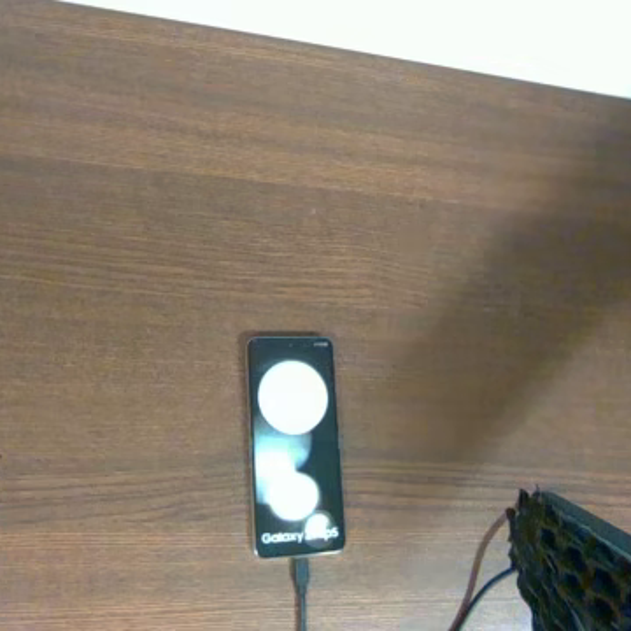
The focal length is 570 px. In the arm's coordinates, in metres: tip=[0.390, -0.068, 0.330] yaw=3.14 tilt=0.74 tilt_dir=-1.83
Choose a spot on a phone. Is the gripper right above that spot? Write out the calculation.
Phone: at (291, 393)
Where the gripper would land: (154, 476)
Gap right in the image: about 0.104 m
Gap up in the image: about 0.064 m
Image right, in the arm's axes = (cos(yaw), sin(yaw)) = (cos(3.14), sin(3.14)) = (-1.000, 0.002)
Image up, in the arm's axes = (-sin(yaw), cos(yaw)) = (-0.002, -1.000)
Move = gap right * image right + gap up * image up = 0.104 * (-1.000, 0.002) + 0.064 * (-0.002, -1.000) = (-0.104, -0.064) m
New position = tip + move = (0.390, -0.068) + (-0.104, -0.064) = (0.286, -0.132) m
Distance to move = sqrt((-0.104)^2 + (-0.064)^2) = 0.122 m
Lined up (within 0.02 m)? 0.122 >= 0.02, so no
